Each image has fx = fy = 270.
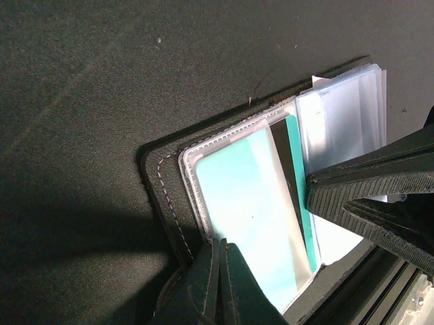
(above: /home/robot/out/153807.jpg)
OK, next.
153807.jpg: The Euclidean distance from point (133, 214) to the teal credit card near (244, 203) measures 42 millimetres.
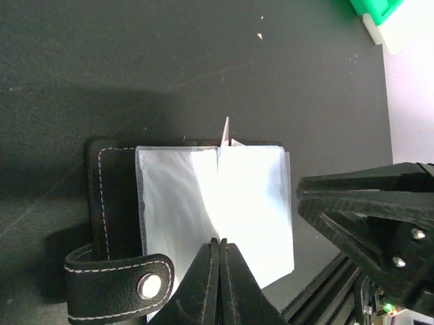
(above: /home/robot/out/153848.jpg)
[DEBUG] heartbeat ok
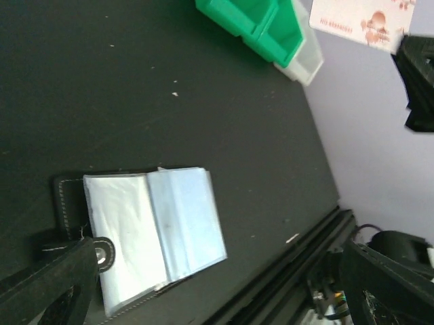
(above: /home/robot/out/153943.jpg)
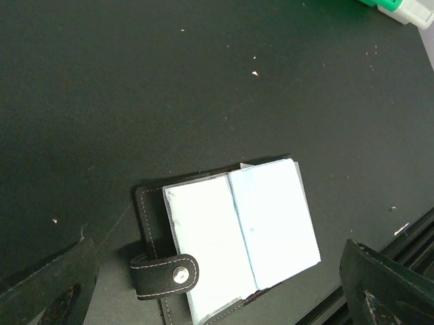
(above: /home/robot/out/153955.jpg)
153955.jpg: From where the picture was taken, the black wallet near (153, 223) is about 175 millimetres away.
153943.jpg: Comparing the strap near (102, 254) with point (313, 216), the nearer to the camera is the strap near (102, 254).
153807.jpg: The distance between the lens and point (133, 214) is 81 millimetres.
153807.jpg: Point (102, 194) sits 75 millimetres from the camera.
